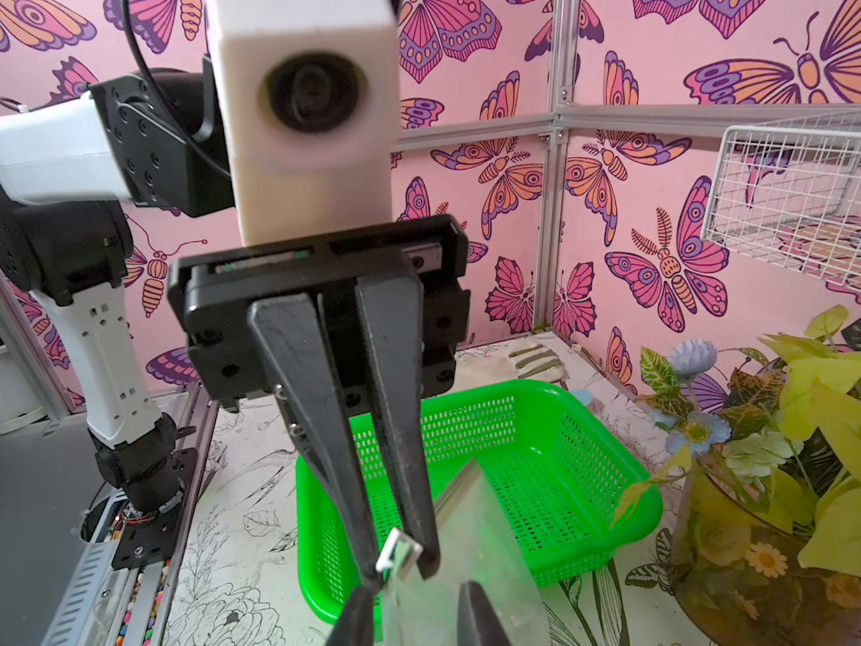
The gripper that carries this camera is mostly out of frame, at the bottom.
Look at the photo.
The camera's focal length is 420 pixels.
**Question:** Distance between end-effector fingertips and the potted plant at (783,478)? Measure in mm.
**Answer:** 378

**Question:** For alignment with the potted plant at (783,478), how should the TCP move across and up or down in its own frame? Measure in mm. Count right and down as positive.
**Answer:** [289, 134]

